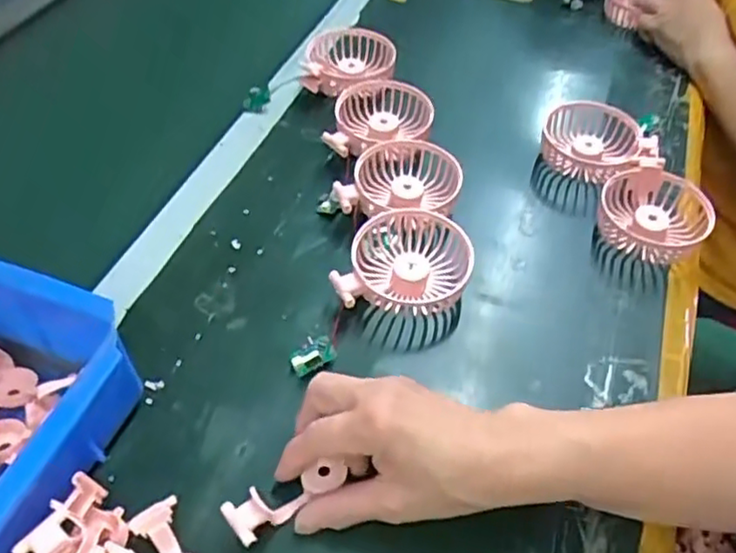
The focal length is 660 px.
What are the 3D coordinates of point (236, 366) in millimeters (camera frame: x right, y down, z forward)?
(-91, 62, 461)

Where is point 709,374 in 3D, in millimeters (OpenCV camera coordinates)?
(698, 200, 1322)

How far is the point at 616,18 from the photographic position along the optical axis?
806 millimetres

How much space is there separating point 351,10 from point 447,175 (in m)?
0.343

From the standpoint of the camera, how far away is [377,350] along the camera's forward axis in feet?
1.612

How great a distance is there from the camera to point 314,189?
57.2cm

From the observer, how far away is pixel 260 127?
633mm

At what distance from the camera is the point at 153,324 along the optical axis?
19.15 inches

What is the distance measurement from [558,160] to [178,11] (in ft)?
1.593

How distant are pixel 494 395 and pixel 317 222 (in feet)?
0.694

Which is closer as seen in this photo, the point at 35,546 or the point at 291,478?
the point at 35,546

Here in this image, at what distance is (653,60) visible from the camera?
716 millimetres

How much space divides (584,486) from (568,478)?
12 millimetres

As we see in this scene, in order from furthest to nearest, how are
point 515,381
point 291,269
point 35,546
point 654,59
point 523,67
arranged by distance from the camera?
point 523,67
point 654,59
point 291,269
point 515,381
point 35,546

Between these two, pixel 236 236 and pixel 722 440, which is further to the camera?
pixel 236 236

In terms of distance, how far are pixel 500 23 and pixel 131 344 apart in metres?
0.611

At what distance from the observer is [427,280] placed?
0.499m

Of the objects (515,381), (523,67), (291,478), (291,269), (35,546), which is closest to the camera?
(35,546)

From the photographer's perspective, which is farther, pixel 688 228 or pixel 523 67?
pixel 523 67

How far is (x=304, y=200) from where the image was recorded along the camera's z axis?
564mm

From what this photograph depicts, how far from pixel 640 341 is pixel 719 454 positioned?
13.4 cm

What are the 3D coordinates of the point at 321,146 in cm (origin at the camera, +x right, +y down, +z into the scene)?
(-4.2, -11.8, 60.3)

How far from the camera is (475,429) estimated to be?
1.200ft
